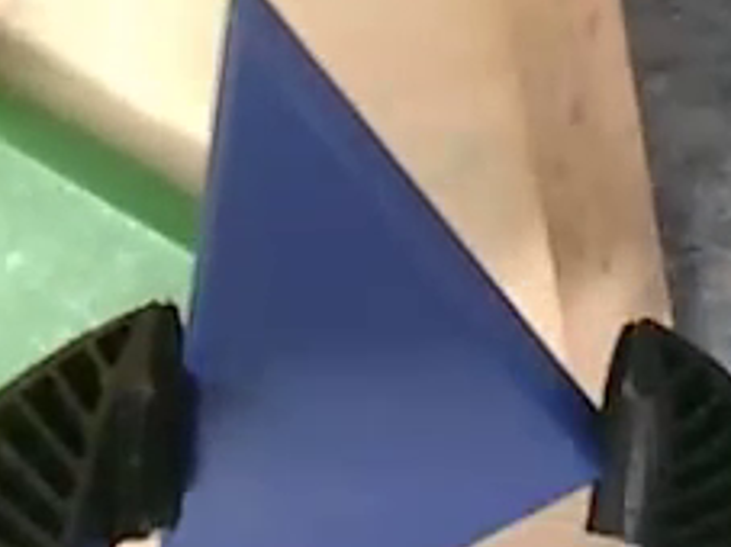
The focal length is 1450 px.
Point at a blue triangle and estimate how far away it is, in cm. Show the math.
Pixel: (391, 419)
Edge pixels: (188, 341), (578, 390)
Size in the image = sqrt((578 - 188)^2 + (390 - 341)^2) = 393 px
Real size ≈ 3.2 cm
Distance from the camera = focal length * real size / size in the image = 1450 * 3.2 / 393 = 11.8 cm
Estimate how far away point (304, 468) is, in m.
0.122
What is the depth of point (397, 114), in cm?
13.8
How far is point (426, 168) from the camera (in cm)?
14.0
